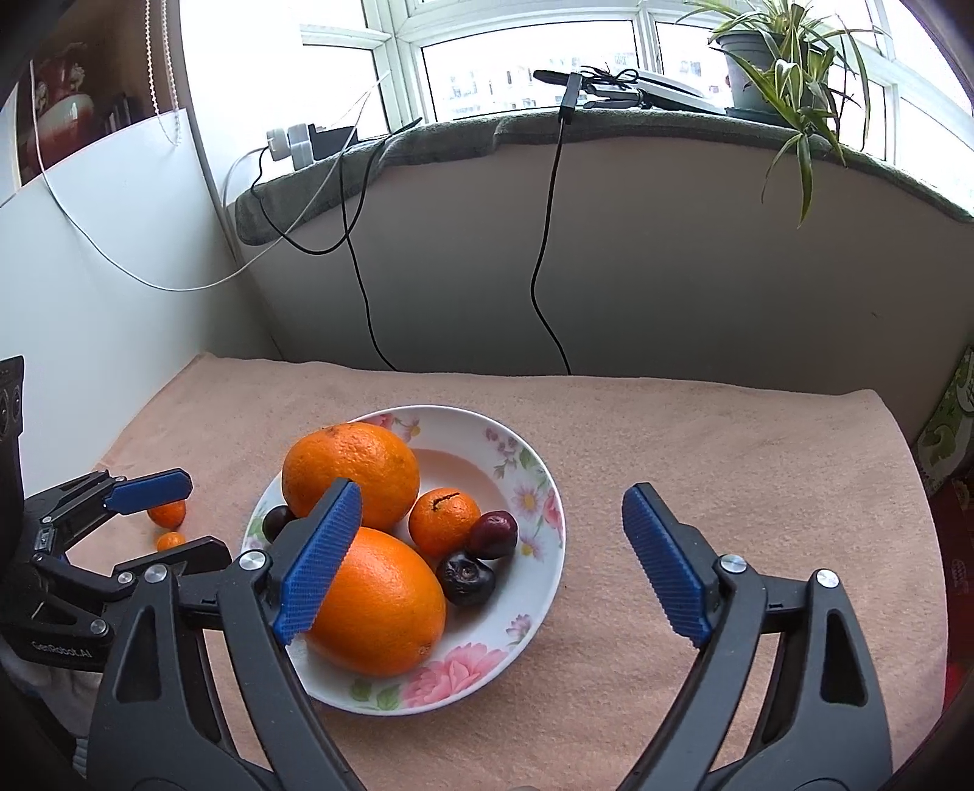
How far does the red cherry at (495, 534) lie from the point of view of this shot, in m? 0.154 metres
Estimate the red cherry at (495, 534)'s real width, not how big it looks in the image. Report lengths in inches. 0.8 inches
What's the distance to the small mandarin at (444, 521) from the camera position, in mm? 165 millimetres
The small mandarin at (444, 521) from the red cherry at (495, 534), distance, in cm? 2.6 centimetres
